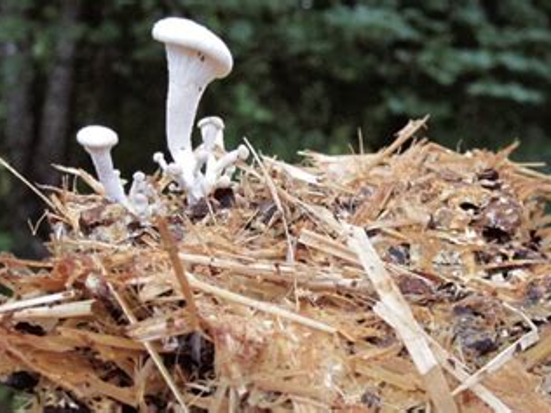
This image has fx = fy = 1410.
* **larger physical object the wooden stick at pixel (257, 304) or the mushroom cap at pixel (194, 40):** wooden stick
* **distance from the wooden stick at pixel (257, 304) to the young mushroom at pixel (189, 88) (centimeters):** 12.6
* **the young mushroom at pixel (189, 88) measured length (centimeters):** 7.7
